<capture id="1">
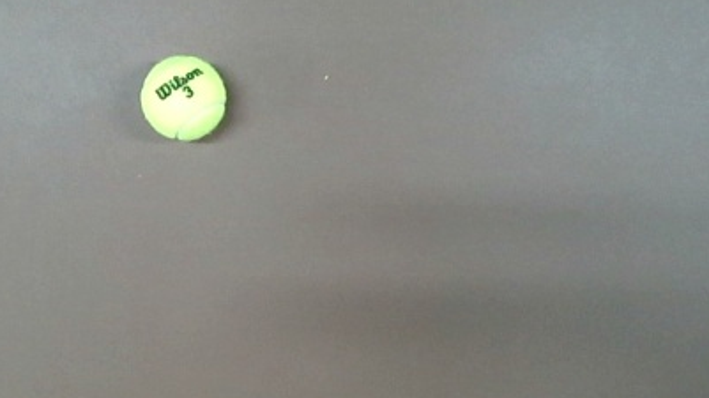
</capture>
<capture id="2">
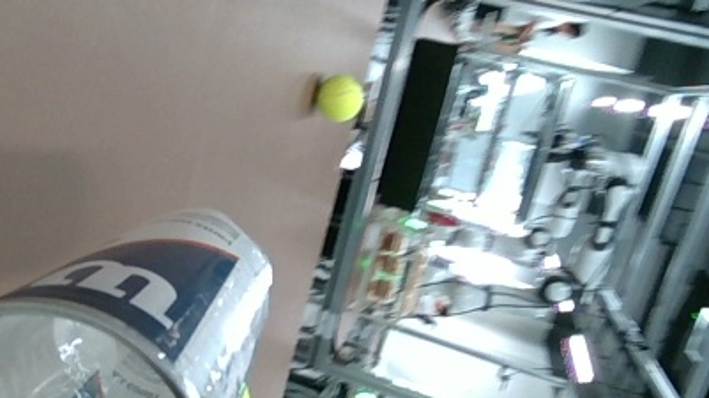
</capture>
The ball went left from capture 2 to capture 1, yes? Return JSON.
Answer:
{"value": "yes"}
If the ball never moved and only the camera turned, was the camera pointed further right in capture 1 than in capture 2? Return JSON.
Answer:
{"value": "yes"}
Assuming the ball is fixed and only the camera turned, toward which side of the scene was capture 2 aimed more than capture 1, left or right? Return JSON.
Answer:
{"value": "left"}
